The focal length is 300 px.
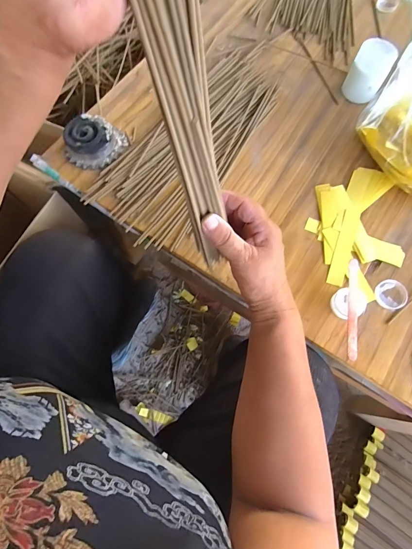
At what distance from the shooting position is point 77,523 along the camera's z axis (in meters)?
0.165

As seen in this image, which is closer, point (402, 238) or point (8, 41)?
point (8, 41)

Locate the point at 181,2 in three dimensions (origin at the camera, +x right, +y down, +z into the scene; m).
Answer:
(-0.012, -0.129, 0.144)

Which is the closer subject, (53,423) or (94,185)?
(53,423)

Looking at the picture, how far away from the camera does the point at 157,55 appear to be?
157 mm

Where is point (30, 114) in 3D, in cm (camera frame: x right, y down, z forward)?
(-9.5, -8.7, 16.4)

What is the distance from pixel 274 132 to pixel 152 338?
56.7 centimetres

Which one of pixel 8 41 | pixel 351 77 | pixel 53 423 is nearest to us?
pixel 8 41

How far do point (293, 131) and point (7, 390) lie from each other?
494 millimetres

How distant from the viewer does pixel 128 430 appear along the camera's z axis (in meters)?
0.270

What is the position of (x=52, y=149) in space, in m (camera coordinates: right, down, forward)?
(-0.238, -0.194, 0.471)

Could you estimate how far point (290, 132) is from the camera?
0.480 meters

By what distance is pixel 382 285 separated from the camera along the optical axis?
393 mm

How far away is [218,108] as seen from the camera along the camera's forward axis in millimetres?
481

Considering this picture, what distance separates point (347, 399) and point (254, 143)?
63.2 centimetres

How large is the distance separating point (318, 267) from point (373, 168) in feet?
0.616

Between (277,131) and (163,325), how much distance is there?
54.1 cm

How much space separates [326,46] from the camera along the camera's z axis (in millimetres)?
536

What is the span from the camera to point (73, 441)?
0.214 metres

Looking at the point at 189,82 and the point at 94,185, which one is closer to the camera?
the point at 189,82

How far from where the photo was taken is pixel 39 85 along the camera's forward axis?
15.2cm

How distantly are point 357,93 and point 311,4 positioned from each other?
0.232 m

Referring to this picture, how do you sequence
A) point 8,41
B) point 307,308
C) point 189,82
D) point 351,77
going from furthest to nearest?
point 351,77 → point 307,308 → point 189,82 → point 8,41
